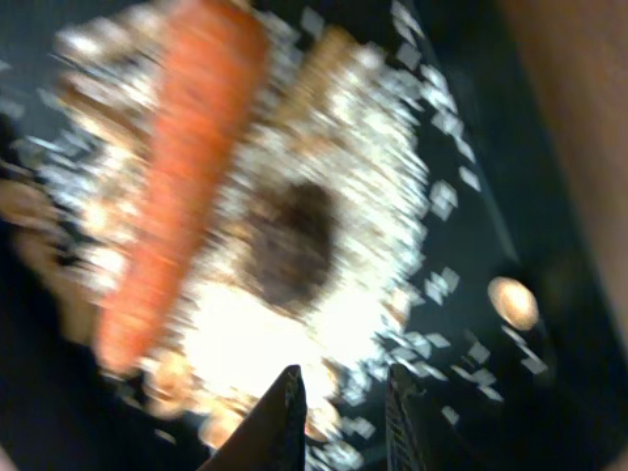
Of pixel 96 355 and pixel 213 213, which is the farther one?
pixel 96 355

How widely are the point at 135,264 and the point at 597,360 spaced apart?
0.497ft

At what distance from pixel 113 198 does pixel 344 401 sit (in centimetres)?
11.5

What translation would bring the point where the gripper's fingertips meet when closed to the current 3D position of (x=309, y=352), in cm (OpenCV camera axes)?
(-0.8, 0.9, 6.3)

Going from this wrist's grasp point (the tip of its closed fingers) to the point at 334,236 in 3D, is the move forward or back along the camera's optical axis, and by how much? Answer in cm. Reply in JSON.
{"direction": "forward", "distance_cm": 5.2}

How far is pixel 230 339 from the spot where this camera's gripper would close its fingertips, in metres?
0.070

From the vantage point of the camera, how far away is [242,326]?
15.3cm

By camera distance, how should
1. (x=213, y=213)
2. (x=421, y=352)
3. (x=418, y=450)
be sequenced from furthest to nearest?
(x=421, y=352)
(x=213, y=213)
(x=418, y=450)

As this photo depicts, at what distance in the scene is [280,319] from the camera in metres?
0.152

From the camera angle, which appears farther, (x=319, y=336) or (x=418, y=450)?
(x=319, y=336)

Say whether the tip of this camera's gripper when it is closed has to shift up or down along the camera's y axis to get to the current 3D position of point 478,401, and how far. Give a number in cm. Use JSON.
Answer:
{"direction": "down", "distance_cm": 3.3}

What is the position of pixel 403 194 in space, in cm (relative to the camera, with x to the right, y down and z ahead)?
(3.2, -1.5, 15.0)

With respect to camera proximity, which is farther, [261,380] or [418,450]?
[261,380]

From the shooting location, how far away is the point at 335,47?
14.0 centimetres

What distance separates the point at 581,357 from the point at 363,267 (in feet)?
0.270

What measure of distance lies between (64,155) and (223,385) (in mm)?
101

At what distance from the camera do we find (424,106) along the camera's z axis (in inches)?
5.73

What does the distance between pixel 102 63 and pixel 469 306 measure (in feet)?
0.511

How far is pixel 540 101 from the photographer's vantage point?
0.146 metres

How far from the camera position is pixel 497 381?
164mm

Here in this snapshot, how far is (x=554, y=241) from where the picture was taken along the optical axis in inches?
5.03

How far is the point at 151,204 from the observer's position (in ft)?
0.434

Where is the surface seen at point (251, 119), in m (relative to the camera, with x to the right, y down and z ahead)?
(-0.020, -0.037, 0.139)

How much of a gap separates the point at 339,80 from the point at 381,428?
0.135 metres

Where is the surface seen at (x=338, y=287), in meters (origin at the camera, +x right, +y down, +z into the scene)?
(0.009, 0.019, 0.153)

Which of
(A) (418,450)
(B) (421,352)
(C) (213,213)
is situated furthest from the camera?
(B) (421,352)

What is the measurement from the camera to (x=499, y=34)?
109 mm
